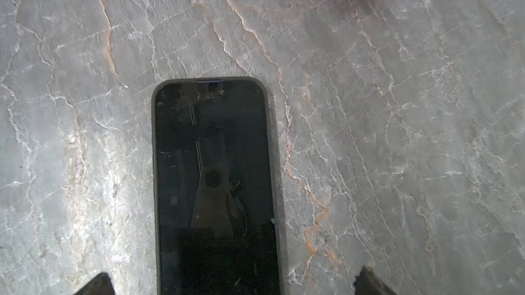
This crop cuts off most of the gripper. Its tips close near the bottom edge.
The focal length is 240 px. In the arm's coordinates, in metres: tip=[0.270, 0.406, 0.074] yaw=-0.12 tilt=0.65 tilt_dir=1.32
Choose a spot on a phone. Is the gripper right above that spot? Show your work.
Phone: at (216, 210)
Spot straight below the gripper: (220, 255)
Error right in the picture ≈ -0.002 m
Error up in the picture ≈ 0.024 m
Picture right, in the arm's axes = (cos(yaw), sin(yaw)) = (cos(-0.12), sin(-0.12)) = (0.993, -0.120)
Picture up, in the arm's axes = (-sin(yaw), cos(yaw)) = (0.120, 0.993)
Move = error right × picture right + error up × picture up = -0.002 × (0.993, -0.120) + 0.024 × (0.120, 0.993) = (0.001, 0.024) m
New position = tip + move = (0.270, 0.406) + (0.001, 0.024) = (0.271, 0.430) m
Length of the move = √(0.001² + 0.024²) = 0.024 m
Lined up (within 0.02 m)? 0.024 ≥ 0.02, so no
